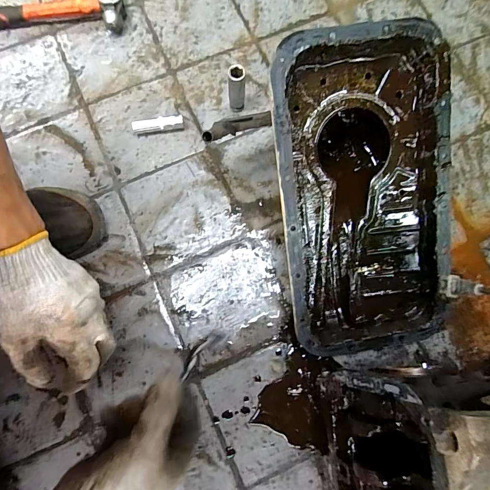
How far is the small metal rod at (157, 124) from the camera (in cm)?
53.7
